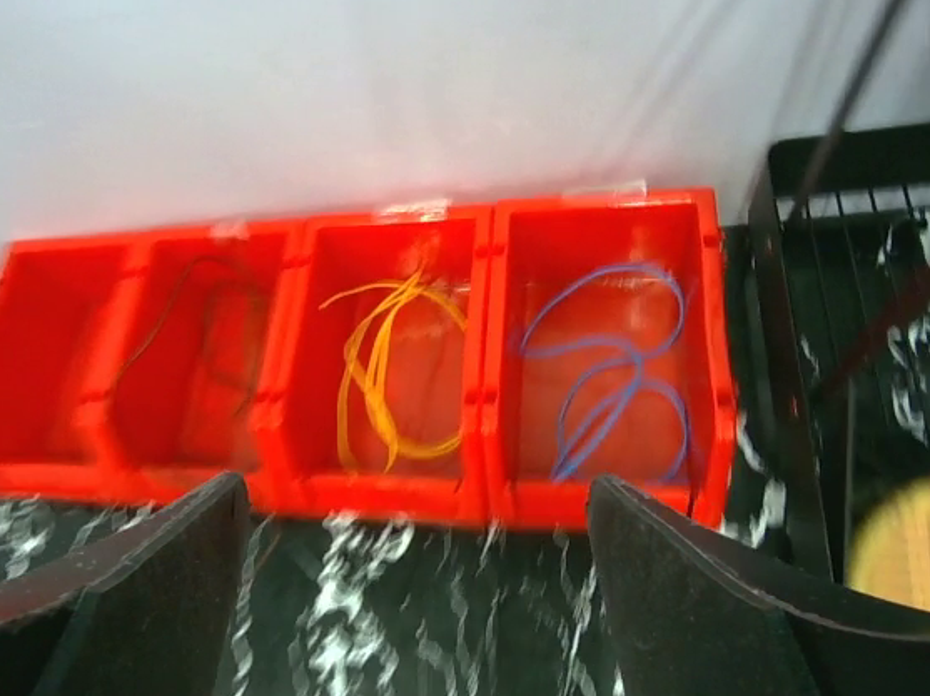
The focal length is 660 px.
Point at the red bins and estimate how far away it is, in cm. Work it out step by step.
Pixel: (386, 489)
Opposite edges: (333, 213), (343, 510)
Span in the image = √((343 - 333)² + (510 - 213)²) = 297 px
Real span ≈ 18.3 cm
Distance = focal length · real span / span in the image = 660 · 18.3 / 297 = 40.7 cm
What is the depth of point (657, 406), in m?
0.389
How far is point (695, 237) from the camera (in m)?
0.353
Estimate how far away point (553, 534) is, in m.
0.383
